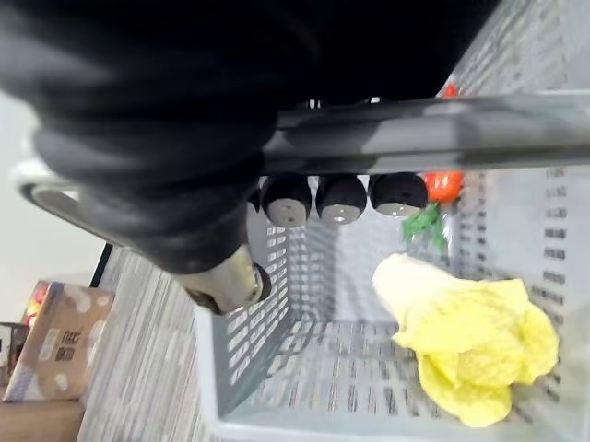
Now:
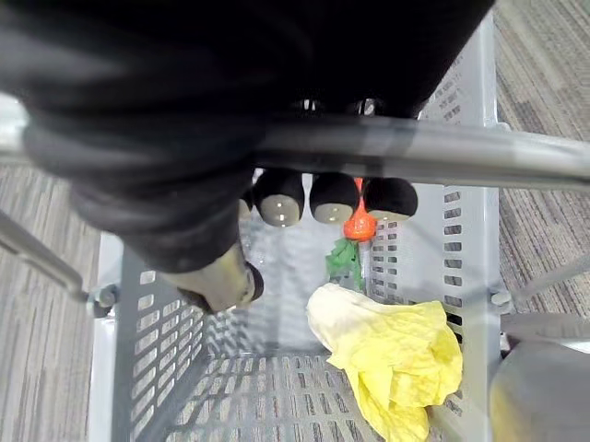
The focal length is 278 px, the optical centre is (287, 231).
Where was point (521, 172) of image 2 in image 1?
moved
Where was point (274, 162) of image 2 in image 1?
on the gripper
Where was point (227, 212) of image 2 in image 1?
on the gripper
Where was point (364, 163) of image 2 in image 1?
on the gripper
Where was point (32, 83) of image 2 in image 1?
on the gripper
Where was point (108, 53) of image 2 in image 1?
on the gripper
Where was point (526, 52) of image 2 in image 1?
out of view
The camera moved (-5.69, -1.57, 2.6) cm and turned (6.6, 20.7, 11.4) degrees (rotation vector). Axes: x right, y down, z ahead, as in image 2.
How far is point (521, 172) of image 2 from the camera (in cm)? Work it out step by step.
Match in image 1: it moved, so can't triangulate
Depth ≈ 8.0 cm
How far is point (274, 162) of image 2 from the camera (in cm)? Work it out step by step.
Match in image 1: it moves with the camera, so can't triangulate
Depth ≈ 7.9 cm
